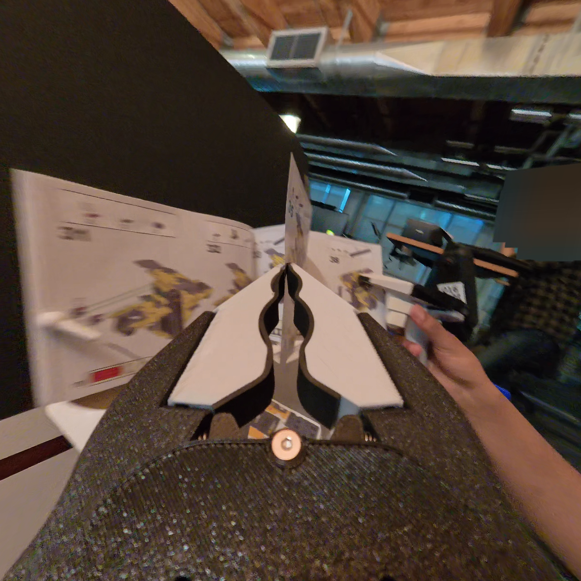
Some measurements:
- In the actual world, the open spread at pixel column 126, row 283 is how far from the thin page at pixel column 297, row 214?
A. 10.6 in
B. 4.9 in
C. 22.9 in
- B. 4.9 in
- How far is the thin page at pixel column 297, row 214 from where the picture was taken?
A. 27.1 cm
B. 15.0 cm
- B. 15.0 cm
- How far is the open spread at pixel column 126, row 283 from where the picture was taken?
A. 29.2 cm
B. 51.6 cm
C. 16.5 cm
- C. 16.5 cm
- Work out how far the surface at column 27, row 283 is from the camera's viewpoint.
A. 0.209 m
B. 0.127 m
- B. 0.127 m
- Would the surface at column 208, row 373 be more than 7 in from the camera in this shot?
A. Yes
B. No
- B. No
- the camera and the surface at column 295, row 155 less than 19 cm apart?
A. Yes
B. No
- B. No
